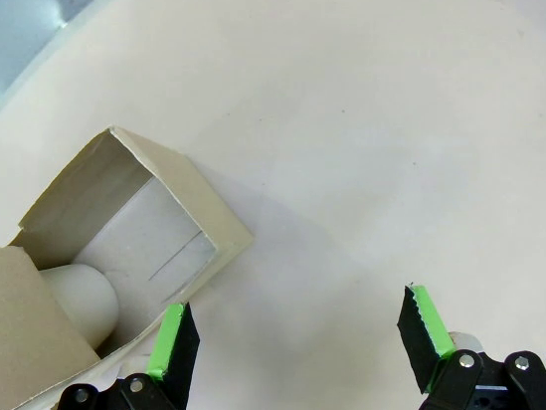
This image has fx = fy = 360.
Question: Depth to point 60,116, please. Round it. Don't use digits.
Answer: twenty-eight centimetres

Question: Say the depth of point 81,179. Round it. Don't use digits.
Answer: nineteen centimetres

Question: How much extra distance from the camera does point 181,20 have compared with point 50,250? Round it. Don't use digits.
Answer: five centimetres

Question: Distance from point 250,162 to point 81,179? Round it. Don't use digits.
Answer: eleven centimetres

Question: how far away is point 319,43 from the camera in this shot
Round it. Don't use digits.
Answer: twenty-five centimetres

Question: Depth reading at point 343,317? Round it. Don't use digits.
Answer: twenty-three centimetres

